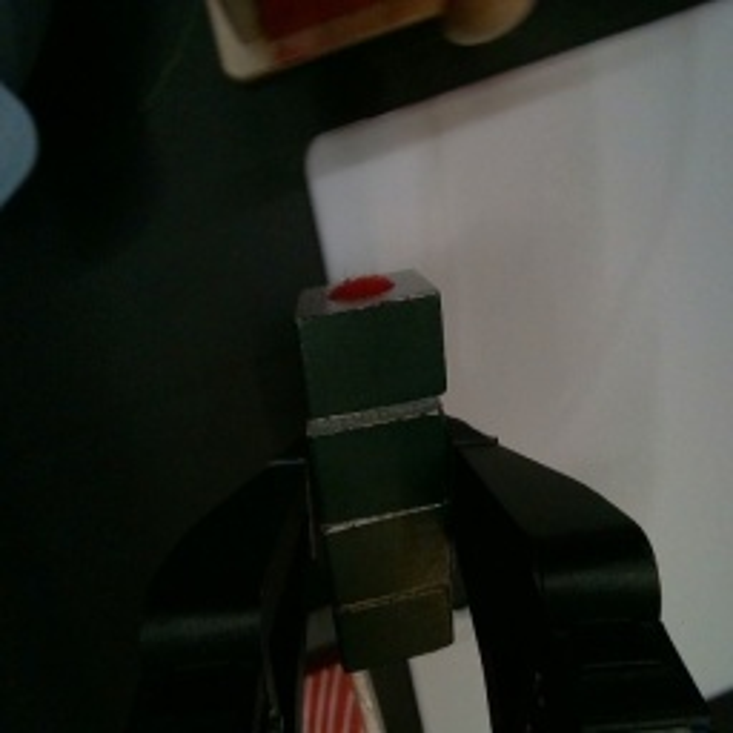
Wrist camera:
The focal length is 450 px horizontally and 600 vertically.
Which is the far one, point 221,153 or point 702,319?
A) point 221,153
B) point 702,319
B

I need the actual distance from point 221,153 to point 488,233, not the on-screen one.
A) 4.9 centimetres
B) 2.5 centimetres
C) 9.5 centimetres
C

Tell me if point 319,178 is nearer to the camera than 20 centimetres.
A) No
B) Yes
B

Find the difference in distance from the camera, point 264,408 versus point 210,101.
2.6 centimetres

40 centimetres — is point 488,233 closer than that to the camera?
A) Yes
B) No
A

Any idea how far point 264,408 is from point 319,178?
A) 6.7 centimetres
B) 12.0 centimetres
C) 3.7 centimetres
A

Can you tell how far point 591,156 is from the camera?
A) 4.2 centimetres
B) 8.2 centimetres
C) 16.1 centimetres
C

